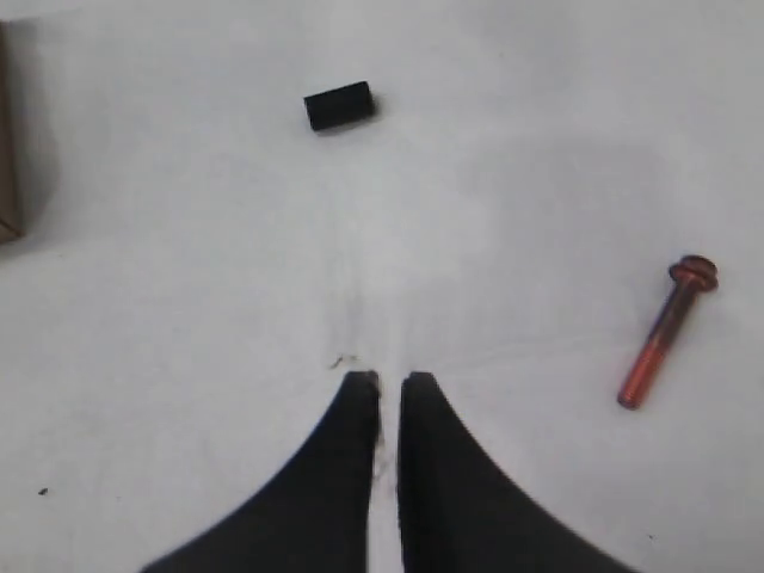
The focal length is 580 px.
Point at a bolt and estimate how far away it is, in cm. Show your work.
Position in the image: (667, 332)
Edges: (617, 395), (705, 258)
Span in the image = √((705 - 617)² + (395 - 258)²) = 163 px
Actual span ≈ 7.3 cm
Depth = focal length × actual span / span in the image = 580 × 7.3 / 163 = 26.0 cm
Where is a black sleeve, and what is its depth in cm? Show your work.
Position in the image: (339, 105)
Edges: (307, 116), (374, 98)
Span in the image = √((374 - 307)² + (116 - 98)²) = 69 px
Actual span ≈ 3.5 cm
Depth = focal length × actual span / span in the image = 580 × 3.5 / 69 = 29.4 cm
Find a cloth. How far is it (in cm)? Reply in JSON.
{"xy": [180, 239], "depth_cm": 28.3}
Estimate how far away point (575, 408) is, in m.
0.25
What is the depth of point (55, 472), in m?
0.24
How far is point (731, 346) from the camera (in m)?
0.26
